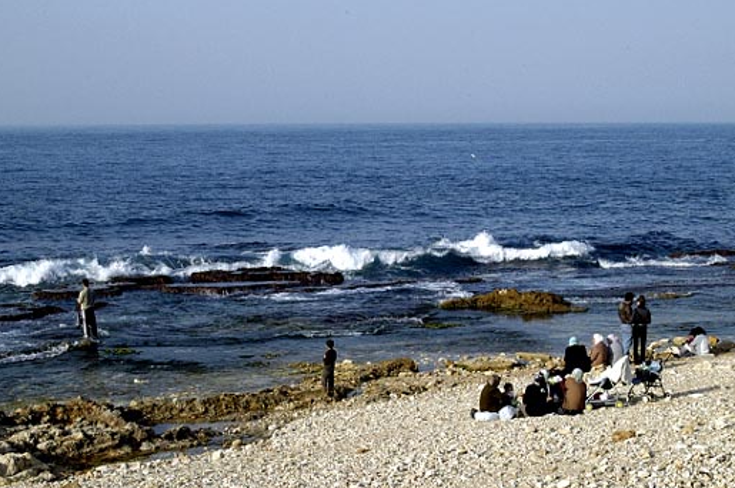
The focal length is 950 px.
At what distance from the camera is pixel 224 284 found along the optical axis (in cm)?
3364

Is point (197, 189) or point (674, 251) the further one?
point (197, 189)

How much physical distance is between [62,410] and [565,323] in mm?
14656

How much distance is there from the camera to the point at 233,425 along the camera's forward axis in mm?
17427

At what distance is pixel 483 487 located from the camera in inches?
480

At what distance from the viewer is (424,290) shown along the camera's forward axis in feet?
108

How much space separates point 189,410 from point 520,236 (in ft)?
95.2

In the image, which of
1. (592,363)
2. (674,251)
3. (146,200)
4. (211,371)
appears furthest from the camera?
(146,200)

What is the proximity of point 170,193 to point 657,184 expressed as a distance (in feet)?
118

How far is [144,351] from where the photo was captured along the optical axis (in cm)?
2425

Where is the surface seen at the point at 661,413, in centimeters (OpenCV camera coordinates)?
(462, 266, 1488)

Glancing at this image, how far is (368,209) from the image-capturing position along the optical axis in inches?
2189

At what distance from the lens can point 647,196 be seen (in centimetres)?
6308

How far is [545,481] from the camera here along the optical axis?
38.9 feet

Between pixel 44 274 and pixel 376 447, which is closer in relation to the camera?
pixel 376 447

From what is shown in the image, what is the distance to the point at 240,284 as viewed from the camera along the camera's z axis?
110 feet

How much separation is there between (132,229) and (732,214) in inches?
1290

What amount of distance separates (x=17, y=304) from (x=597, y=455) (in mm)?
22239

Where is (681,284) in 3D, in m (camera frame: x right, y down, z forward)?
(10.97, 1.42, 33.16)

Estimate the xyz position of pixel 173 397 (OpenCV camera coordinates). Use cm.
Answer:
(-397, 314, 1944)

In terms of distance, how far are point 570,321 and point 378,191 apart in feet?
127

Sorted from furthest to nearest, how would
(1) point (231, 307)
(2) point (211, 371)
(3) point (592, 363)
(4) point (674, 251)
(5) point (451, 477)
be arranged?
1. (4) point (674, 251)
2. (1) point (231, 307)
3. (2) point (211, 371)
4. (3) point (592, 363)
5. (5) point (451, 477)

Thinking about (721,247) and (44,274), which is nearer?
(44,274)
